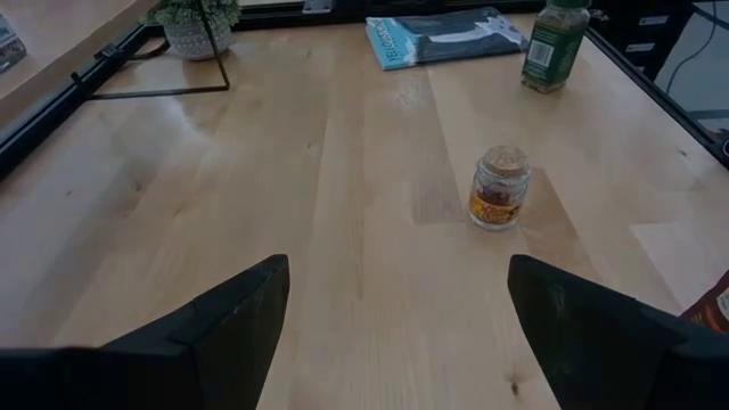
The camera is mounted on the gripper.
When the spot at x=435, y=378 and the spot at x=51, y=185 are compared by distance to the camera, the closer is the spot at x=435, y=378.
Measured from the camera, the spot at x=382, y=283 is twenty-seven centimetres away.
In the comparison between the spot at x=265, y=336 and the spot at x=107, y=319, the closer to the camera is the spot at x=265, y=336.
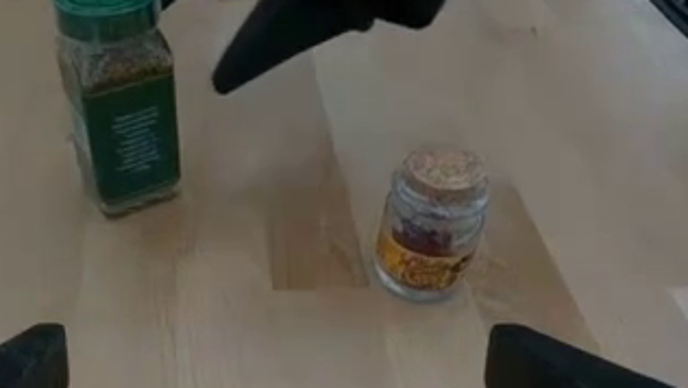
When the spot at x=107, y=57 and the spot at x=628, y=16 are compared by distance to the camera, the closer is the spot at x=107, y=57.
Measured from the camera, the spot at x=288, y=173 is thirty-six centimetres away.
